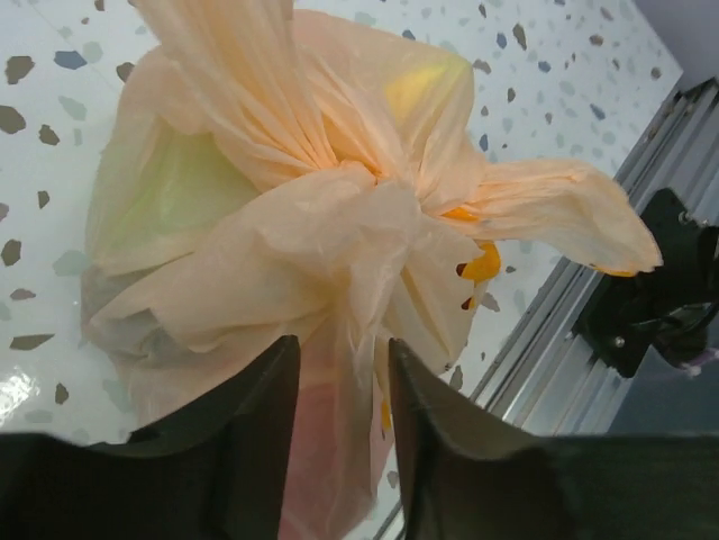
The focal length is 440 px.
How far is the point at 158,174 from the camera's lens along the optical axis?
170 mm

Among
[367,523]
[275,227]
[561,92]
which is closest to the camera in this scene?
[275,227]

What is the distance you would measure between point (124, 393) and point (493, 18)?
1.376ft

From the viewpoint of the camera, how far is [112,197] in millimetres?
173

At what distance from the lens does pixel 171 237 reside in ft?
0.562

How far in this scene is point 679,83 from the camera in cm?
50.7

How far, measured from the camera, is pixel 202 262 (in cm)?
14.5

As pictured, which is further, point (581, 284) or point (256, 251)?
point (581, 284)

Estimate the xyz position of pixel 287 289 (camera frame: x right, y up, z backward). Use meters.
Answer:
(-0.026, -0.005, -0.142)

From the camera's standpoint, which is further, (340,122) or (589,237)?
(589,237)

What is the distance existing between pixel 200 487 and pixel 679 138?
585mm

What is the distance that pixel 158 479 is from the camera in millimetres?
51

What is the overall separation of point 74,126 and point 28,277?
8.9 centimetres

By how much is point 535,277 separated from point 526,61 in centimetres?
20.5

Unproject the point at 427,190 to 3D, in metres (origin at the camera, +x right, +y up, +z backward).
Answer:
(0.026, 0.036, -0.189)

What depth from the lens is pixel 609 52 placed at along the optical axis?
1.499 ft

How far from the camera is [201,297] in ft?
0.481
